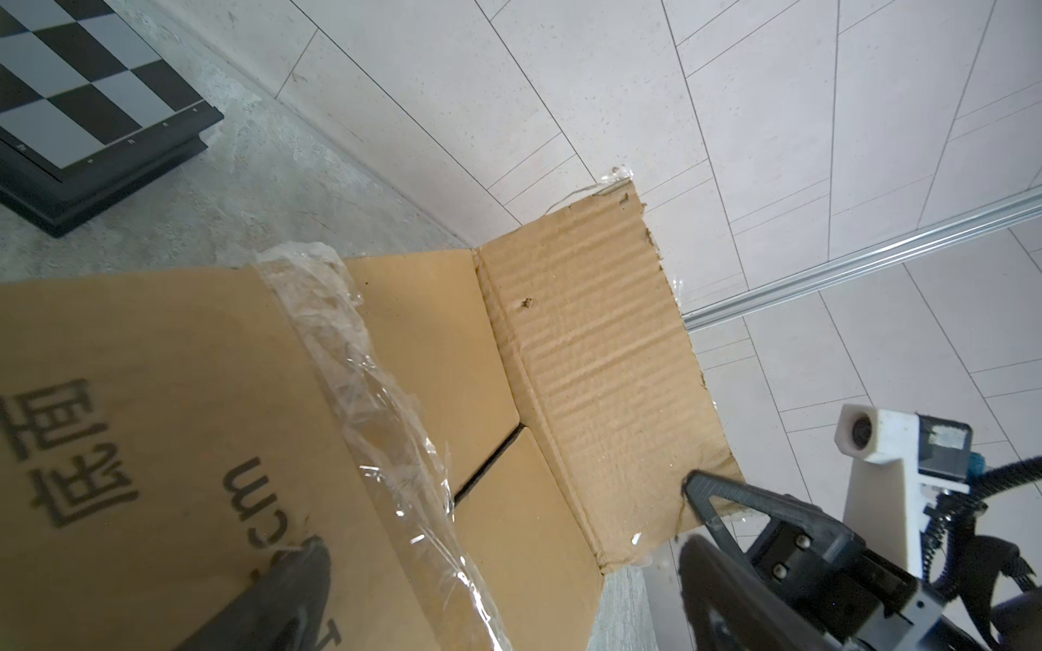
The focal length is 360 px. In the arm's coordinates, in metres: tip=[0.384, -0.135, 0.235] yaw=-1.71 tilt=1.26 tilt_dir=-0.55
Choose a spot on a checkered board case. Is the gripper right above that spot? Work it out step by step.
Checkered board case: at (103, 118)
Spot straight below the gripper: (398, 568)
Gap right in the image ≈ -0.145 m
Gap up in the image ≈ 0.216 m
Image right, in the arm's axes = (cos(yaw), sin(yaw)) = (cos(-1.71), sin(-1.71)) = (-0.139, -0.990)
Image up, in the arm's axes = (-sin(yaw), cos(yaw)) = (0.990, -0.139)
Move = gap right × image right + gap up × image up = -0.145 × (-0.139, -0.990) + 0.216 × (0.990, -0.139) = (0.234, 0.114) m
Goal = tip + move = (0.384, -0.135) + (0.234, 0.114) = (0.618, -0.021) m
Distance to move = √(0.234² + 0.114²) = 0.260 m
Lined up (within 0.02 m)? 0.260 ≥ 0.02, so no
